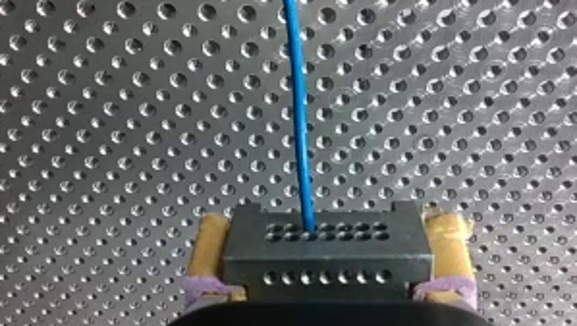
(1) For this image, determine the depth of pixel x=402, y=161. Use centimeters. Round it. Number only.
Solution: 35
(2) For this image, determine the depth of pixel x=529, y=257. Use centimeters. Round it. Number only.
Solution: 40
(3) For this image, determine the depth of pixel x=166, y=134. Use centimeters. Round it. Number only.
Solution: 34
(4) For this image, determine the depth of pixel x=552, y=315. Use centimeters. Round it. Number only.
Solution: 43
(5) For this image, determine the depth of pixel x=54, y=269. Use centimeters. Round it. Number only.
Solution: 43
